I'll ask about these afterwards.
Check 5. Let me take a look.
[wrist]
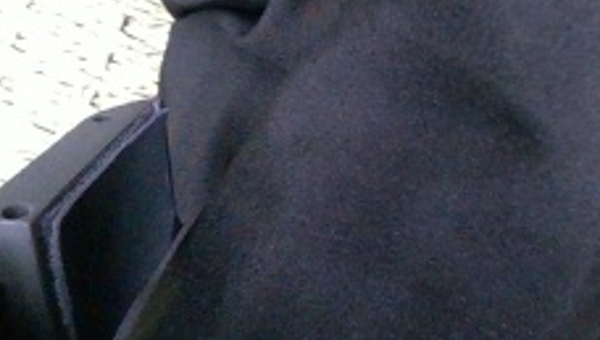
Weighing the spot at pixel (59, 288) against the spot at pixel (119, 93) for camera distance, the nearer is the spot at pixel (59, 288).
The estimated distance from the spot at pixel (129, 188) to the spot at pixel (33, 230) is 2 cm.
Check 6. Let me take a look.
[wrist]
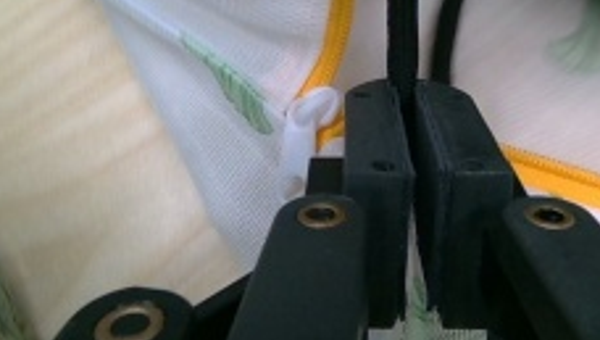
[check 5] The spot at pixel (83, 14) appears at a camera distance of 15 cm.
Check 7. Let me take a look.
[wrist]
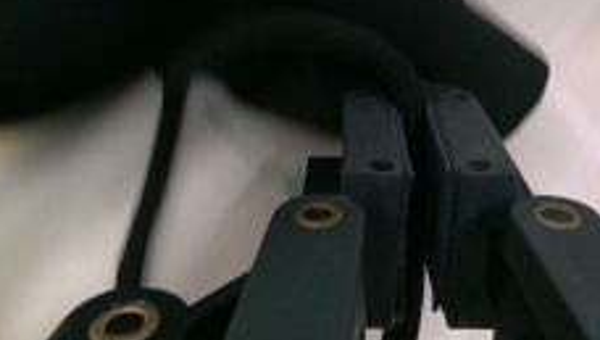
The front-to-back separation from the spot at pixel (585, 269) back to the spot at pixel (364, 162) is 2 cm.
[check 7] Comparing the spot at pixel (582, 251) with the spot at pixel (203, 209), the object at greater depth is the spot at pixel (203, 209).
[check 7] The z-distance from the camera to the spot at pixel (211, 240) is 14 cm.
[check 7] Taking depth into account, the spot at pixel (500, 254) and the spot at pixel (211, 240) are 8 cm apart.
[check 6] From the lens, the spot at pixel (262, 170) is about 13 cm away.
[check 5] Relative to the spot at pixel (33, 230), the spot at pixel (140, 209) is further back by 2 cm.
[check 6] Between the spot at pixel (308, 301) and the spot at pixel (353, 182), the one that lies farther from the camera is the spot at pixel (353, 182).
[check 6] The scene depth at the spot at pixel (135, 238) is 14 cm.
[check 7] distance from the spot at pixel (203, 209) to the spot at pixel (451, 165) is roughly 8 cm
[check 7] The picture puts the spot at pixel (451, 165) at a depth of 8 cm.
